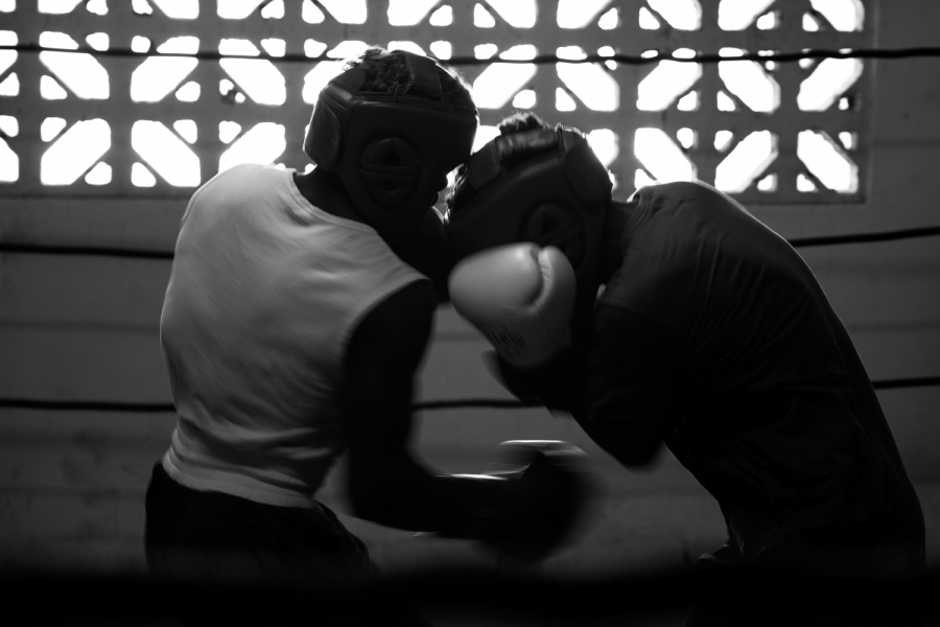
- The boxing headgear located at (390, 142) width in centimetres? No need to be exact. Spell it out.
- twenty-two centimetres
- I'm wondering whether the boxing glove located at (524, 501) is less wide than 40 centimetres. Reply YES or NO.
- YES
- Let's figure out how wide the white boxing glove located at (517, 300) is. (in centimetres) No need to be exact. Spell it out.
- seventeen centimetres
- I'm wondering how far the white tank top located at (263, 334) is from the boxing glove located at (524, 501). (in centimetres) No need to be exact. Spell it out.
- forty-six centimetres
